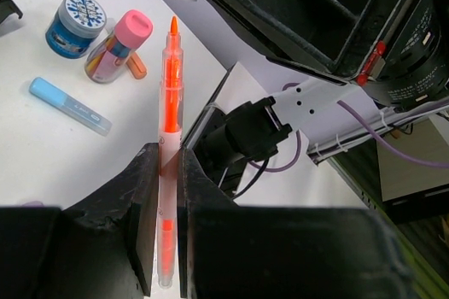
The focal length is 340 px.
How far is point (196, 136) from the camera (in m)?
0.58
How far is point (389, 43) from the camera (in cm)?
14.5
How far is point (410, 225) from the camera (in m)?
3.13
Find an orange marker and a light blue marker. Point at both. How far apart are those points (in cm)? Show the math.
Orange marker: pixel (171, 108), depth ~ 13.3 cm
Light blue marker: pixel (46, 91), depth ~ 42.6 cm
Offset in the image plane ~ 17.1 cm
Depth offset = 42.6 - 13.3 = 29.3 cm
Total distance = sqrt(offset in the image plane**2 + depth offset**2) = sqrt(17.1**2 + 29.3**2) = 33.9 cm
